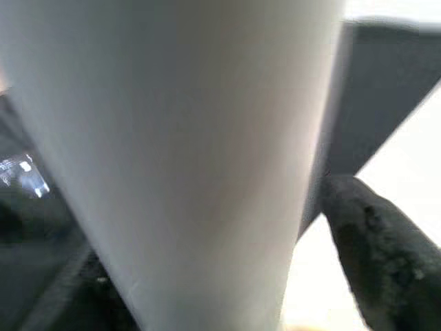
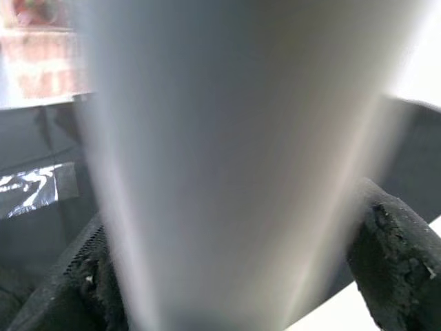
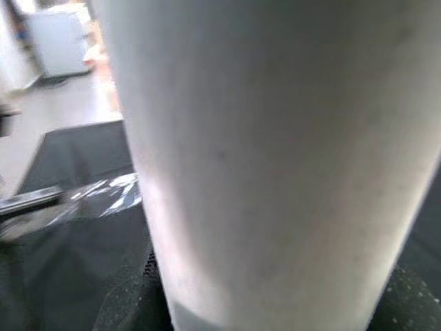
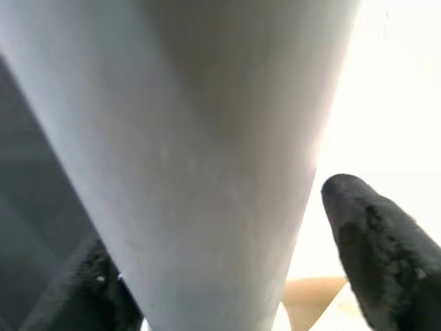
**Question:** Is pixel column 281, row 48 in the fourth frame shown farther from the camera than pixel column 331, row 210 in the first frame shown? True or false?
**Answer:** false

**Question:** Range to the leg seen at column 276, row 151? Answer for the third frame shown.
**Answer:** 4.6 cm

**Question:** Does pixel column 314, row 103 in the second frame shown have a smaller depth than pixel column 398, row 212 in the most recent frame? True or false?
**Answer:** true

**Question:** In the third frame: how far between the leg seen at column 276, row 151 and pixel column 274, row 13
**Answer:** 2.0 cm

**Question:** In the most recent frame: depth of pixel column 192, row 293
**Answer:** 6.1 cm

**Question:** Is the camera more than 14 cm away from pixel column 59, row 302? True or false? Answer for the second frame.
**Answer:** false

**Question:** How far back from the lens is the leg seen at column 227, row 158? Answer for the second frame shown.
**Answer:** 5.2 cm

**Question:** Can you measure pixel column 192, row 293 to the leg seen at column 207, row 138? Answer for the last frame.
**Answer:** 3.5 cm

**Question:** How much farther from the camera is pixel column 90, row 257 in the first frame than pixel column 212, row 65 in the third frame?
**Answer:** 2.6 cm

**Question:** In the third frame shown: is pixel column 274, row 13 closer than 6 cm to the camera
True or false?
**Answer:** true

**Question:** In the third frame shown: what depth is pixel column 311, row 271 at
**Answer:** 5.5 cm

